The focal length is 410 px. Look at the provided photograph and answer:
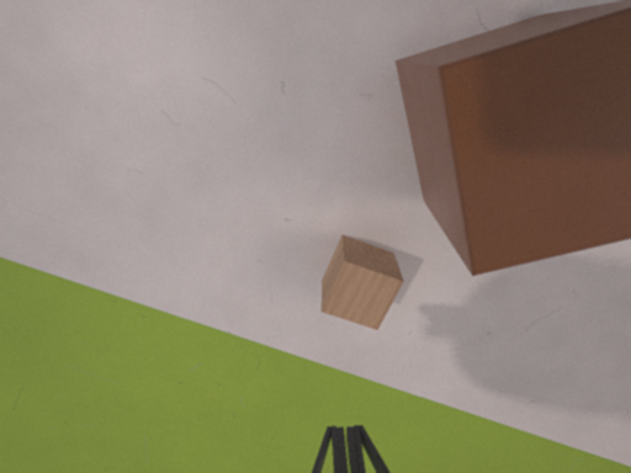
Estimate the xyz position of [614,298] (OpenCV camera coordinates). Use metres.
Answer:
(0.144, 0.030, 0.198)

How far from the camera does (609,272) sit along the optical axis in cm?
19.2

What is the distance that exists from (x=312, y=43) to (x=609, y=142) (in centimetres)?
10.4

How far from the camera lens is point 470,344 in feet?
0.69

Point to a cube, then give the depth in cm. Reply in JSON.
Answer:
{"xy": [360, 282], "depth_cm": 16.7}

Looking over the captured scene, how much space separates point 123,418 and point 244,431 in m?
0.07

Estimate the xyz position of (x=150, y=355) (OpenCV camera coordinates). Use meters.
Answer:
(-0.089, 0.064, 0.223)

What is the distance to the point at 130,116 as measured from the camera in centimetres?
16.8

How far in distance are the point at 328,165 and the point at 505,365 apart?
0.468ft

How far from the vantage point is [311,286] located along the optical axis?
0.653 ft

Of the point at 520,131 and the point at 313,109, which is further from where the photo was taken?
the point at 313,109

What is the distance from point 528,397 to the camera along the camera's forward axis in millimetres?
225

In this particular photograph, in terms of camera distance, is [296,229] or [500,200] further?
[296,229]

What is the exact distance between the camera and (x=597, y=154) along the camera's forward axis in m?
0.10

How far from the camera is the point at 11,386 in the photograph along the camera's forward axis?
234 mm

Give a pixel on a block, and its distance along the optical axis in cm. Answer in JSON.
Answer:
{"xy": [526, 136], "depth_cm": 10.2}

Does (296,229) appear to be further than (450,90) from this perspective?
Yes

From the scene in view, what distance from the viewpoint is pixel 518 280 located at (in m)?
0.20

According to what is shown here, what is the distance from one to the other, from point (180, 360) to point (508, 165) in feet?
0.63
